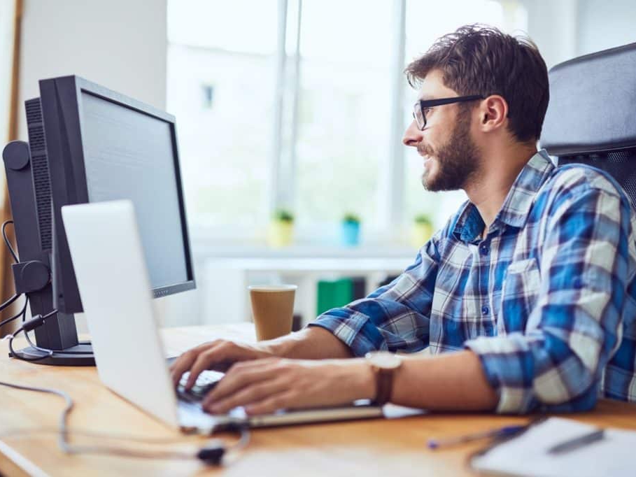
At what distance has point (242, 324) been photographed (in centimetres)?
172

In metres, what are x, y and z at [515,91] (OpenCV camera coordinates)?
(0.37, -0.28, 1.37)

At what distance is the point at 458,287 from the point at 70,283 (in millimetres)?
697

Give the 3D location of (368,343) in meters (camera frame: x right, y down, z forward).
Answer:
(0.09, 0.18, 1.27)

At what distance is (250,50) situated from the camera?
12.7 ft

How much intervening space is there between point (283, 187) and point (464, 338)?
2772 mm

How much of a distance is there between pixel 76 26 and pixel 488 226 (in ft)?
7.86

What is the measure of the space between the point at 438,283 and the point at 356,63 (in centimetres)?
301

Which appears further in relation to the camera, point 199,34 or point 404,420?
point 199,34

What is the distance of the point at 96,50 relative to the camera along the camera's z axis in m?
3.18

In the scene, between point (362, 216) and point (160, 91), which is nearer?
point (160, 91)

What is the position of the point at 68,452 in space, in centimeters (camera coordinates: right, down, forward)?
(-25, 21, 72)

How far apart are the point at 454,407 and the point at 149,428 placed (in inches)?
14.0

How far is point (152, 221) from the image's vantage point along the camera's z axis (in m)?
1.27

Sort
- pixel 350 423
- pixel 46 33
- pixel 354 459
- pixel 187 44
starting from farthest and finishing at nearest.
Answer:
pixel 187 44 > pixel 46 33 > pixel 350 423 > pixel 354 459

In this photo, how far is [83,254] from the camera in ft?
2.89

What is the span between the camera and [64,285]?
1052 mm

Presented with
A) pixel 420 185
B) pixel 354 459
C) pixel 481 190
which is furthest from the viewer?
pixel 420 185

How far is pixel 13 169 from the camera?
1.27 m

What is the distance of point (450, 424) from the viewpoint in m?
0.84

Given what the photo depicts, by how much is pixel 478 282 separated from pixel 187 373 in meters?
0.56

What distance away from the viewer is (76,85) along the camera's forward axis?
1.05 meters

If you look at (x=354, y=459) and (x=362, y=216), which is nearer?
(x=354, y=459)
